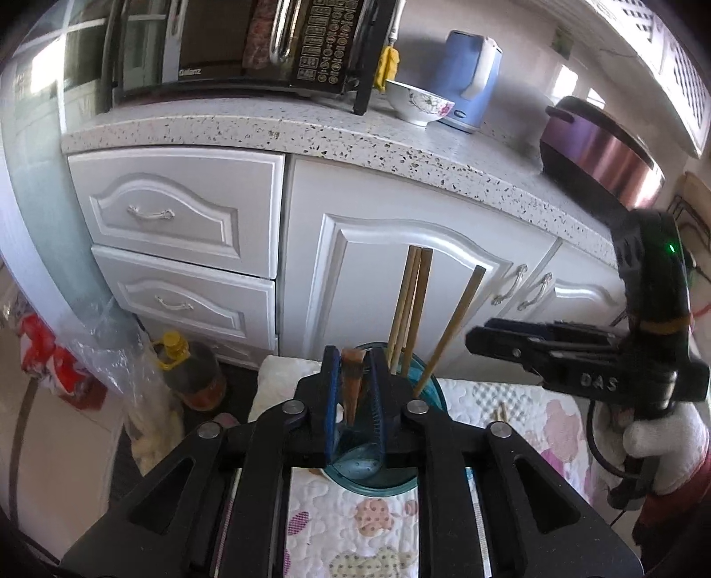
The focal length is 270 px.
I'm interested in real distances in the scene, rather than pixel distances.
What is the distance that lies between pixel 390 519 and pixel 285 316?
42.7 cm

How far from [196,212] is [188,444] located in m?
0.38

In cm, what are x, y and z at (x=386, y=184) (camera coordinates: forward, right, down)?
(32.8, 4.4, -13.5)

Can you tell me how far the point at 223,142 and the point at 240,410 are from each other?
0.68 m

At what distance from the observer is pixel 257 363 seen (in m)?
0.71

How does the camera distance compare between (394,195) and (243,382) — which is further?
(243,382)

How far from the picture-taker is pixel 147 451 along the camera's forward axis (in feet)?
1.63

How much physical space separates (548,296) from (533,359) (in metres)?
0.46

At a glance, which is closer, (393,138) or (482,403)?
(393,138)

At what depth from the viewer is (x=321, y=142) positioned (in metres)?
0.28

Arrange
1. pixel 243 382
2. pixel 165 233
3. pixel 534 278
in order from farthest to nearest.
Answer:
pixel 243 382
pixel 534 278
pixel 165 233

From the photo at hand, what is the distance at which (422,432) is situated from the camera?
0.224 feet

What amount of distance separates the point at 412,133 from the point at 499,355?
0.32 metres

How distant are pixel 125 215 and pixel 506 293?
0.71m

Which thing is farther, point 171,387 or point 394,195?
point 171,387

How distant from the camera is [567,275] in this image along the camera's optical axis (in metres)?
0.41

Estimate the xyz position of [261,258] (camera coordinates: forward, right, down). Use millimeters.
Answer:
(410, -141, -51)

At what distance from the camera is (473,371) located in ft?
2.27

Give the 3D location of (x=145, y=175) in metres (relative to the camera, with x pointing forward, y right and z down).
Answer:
(0.296, -0.307, -0.172)

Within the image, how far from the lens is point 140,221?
355mm

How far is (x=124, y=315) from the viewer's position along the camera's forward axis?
1.807 feet

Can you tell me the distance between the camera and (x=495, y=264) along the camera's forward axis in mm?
416

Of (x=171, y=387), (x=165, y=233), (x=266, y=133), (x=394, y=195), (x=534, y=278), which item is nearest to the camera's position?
(x=266, y=133)
